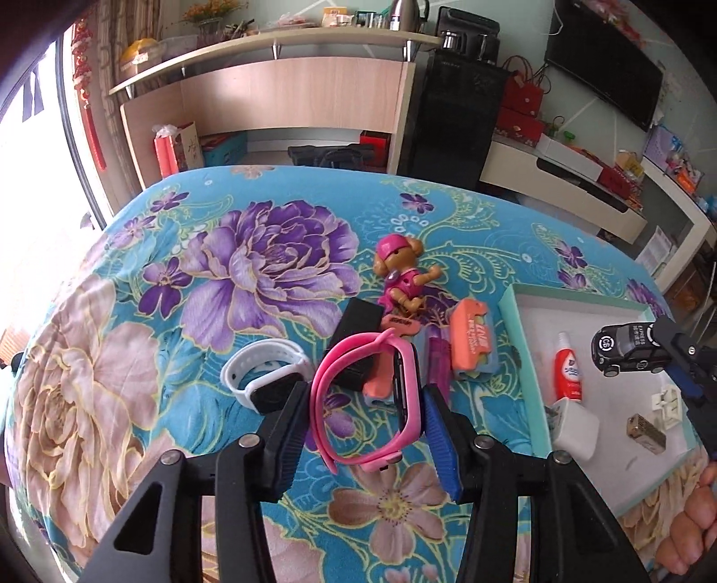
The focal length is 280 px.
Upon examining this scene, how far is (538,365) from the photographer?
0.210 meters

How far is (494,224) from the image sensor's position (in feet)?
1.064

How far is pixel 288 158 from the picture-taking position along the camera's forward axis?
132.0 centimetres

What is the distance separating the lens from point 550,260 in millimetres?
302

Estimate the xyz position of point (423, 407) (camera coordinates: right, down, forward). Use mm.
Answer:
(24, 37, 105)

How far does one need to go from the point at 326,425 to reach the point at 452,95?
4.041ft

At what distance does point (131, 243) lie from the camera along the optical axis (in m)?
0.253

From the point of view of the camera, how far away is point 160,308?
0.688 ft

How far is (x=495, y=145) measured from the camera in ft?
3.177

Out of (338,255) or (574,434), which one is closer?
(574,434)

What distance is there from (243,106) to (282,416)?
1.571 m

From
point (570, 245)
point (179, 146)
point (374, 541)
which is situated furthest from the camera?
point (179, 146)

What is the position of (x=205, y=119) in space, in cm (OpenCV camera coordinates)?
(-87.8, -109.1, 103.8)

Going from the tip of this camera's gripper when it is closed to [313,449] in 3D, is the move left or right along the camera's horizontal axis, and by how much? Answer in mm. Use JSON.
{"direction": "left", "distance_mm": 32}

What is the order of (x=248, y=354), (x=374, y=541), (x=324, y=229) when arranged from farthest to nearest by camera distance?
(x=324, y=229) > (x=248, y=354) > (x=374, y=541)

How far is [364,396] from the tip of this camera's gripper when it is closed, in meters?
0.052

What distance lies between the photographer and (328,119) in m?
1.103

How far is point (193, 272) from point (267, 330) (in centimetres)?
11.1

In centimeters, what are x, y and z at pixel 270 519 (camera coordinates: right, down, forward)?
(-5.7, 12.4, 12.7)

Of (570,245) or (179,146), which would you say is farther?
(179,146)

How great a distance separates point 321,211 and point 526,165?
1.245 meters

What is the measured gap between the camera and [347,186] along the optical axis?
0.344 meters

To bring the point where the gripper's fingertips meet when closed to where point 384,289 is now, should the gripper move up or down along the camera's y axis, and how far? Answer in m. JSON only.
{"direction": "up", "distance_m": 0.058}

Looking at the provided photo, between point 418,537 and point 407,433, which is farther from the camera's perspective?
point 418,537

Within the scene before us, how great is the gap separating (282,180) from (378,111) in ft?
3.521

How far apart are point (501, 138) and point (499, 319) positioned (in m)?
1.276

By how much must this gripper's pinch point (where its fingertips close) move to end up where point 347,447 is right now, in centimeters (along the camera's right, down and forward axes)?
(-1.0, 4.9, 3.2)
